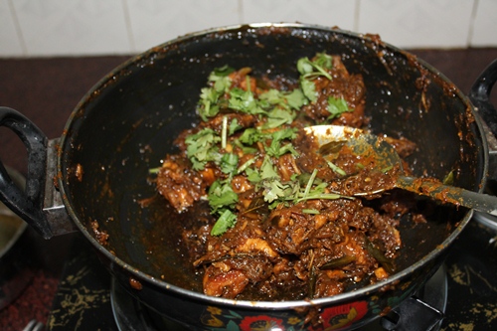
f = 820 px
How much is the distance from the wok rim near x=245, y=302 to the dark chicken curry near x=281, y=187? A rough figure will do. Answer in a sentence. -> The wok rim near x=245, y=302 and the dark chicken curry near x=281, y=187 sit about 0.14 m from each other.
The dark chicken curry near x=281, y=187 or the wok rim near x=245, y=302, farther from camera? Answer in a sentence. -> Of the dark chicken curry near x=281, y=187 and the wok rim near x=245, y=302, the more distant from the viewpoint is the dark chicken curry.
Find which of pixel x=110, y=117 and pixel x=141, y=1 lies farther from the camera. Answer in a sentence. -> Of pixel x=110, y=117 and pixel x=141, y=1, the more remote from the camera is pixel x=141, y=1.
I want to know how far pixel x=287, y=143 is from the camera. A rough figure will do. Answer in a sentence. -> Pixel x=287, y=143 is at a depth of 0.66 m.
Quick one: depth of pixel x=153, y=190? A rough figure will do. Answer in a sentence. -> The picture puts pixel x=153, y=190 at a depth of 0.68 m.
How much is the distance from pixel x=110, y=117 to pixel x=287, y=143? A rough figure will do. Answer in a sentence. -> Measured in 3D, the distance from pixel x=110, y=117 to pixel x=287, y=143 is 0.14 m.
